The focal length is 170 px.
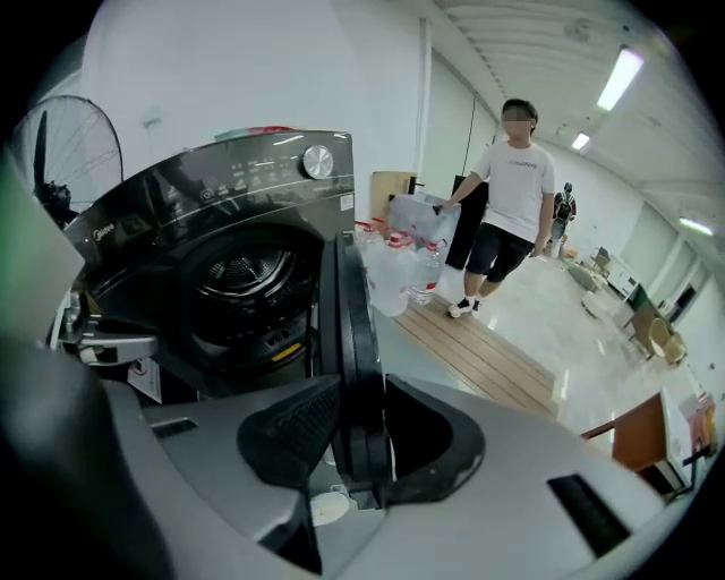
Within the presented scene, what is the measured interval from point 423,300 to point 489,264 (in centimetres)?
54.5

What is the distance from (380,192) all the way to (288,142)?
1228mm

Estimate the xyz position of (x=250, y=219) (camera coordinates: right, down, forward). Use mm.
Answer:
(-191, -124, 251)

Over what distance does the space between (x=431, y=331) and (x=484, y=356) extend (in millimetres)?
398

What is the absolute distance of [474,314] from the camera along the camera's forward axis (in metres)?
1.286

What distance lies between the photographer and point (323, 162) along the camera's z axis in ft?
0.888

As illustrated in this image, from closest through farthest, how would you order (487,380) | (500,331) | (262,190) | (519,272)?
1. (262,190)
2. (487,380)
3. (500,331)
4. (519,272)

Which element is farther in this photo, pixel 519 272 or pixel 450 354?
pixel 519 272

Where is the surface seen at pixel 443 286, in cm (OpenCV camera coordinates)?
(82.3, -5.5, 163.6)

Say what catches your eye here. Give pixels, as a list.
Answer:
- white shirt (511, 182)

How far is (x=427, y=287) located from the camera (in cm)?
118.5

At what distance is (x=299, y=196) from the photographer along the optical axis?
29.2cm

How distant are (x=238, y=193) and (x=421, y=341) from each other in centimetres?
105.7

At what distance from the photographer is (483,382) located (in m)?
0.787

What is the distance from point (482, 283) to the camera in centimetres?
114.4

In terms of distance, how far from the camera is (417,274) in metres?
1.076

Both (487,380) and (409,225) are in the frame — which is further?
(409,225)

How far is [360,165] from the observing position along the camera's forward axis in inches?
42.01
